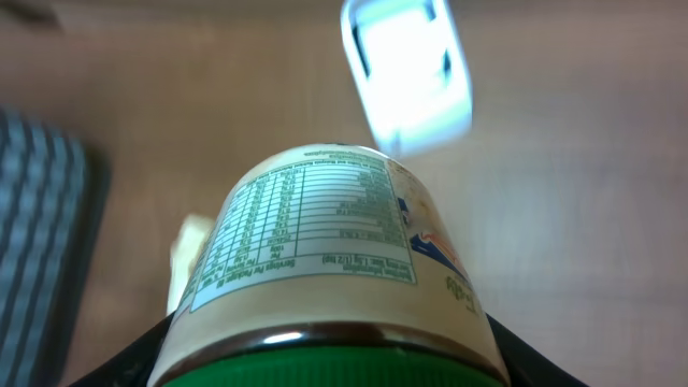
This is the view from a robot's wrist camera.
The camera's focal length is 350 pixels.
Is the point at (x=576, y=103) nearer to the camera than the point at (x=140, y=140), or the other way round?
point at (x=576, y=103)
The point at (x=660, y=245) further away than the point at (x=206, y=54)?
No.
Tell me the distance from the viewpoint to the point at (x=61, y=166). Measure in meters. Just the number.
0.402
camera to the point at (x=656, y=51) distance pls
Measure in meters. Just the number.
0.305
If I'm looking through this camera, how far away is the point at (x=157, y=301), in meters? Just the number.
0.414
